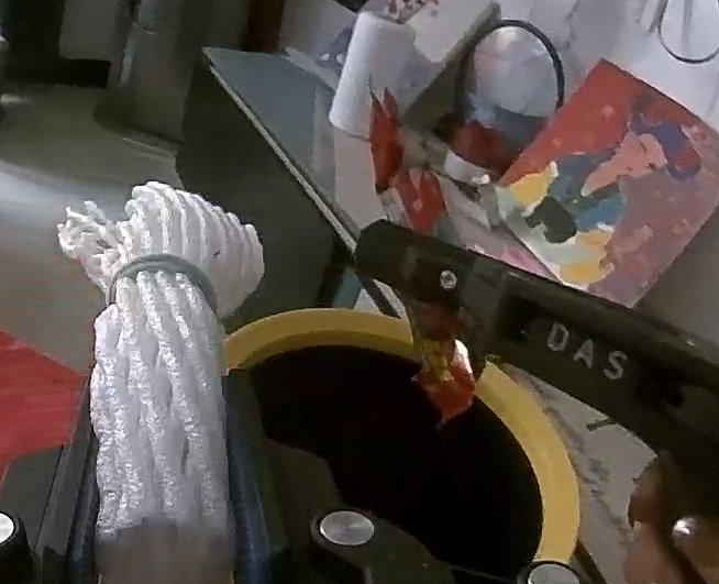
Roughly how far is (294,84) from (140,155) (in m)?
0.689

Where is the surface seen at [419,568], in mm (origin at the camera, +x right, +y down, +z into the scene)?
(9, 32, 75)

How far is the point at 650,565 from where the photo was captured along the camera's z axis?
164 millimetres

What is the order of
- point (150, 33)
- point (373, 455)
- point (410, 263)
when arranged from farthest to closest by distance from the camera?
point (150, 33), point (373, 455), point (410, 263)

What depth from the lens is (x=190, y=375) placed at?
10.7 cm

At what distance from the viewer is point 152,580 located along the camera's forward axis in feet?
0.278

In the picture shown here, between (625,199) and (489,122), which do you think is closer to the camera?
(625,199)

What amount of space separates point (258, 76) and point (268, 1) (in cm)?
71.8

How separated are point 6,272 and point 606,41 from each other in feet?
3.792

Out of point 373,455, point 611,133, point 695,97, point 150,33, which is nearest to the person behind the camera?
point 373,455

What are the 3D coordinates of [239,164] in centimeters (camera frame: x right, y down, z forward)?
(-20.1, -21.6, 112.1)

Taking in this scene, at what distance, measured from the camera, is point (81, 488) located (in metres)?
0.084

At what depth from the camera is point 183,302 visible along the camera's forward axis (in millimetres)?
122

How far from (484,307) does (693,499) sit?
77 mm

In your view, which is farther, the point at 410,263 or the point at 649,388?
the point at 410,263

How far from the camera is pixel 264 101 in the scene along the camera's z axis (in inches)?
44.02

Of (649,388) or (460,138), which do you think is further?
(460,138)

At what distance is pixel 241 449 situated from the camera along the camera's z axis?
0.095 meters

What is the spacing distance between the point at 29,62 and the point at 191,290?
6.713 feet

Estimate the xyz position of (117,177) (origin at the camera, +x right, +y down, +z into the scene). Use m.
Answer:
(-0.601, -0.288, 1.602)

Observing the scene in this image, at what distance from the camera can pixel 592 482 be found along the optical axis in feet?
1.938

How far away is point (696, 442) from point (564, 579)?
68 mm

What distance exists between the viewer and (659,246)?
81.0 centimetres
